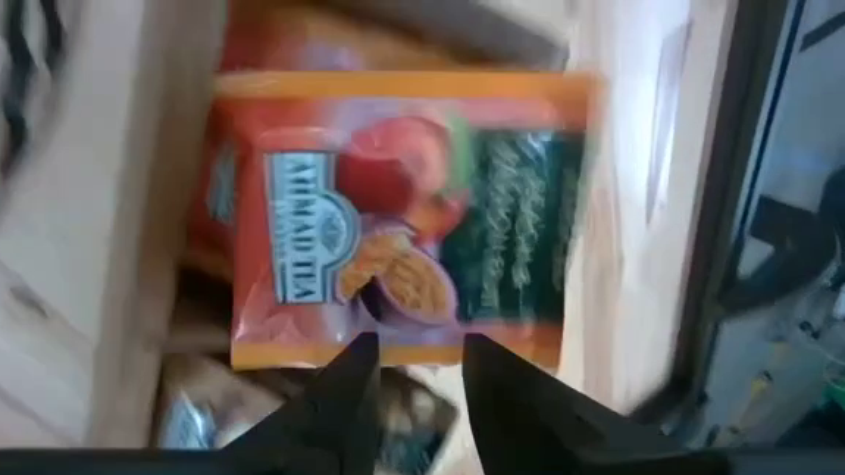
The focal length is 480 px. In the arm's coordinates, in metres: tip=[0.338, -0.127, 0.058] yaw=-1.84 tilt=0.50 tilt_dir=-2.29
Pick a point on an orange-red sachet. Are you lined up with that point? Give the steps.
Orange-red sachet: pixel (404, 206)
Spot straight below the gripper: (423, 348)
Error right in the image ≈ 0.000 m
Error up in the image ≈ 0.031 m
Image right, in the arm's axes = (cos(yaw), sin(yaw)) = (cos(-1.84), sin(-1.84)) = (-0.266, -0.964)
Image up, in the arm's axes = (-sin(yaw), cos(yaw)) = (0.964, -0.266)
Move = error right × image right + error up × image up = 0.000 × (-0.266, -0.964) + 0.031 × (0.964, -0.266) = (0.030, -0.008) m
Target = tip + move = (0.338, -0.127) + (0.030, -0.008) = (0.368, -0.135) m
Distance to move = √(0.030² + (-0.008)²) = 0.031 m
Lined up (within 0.02 m)? 0.031 ≥ 0.02, so no
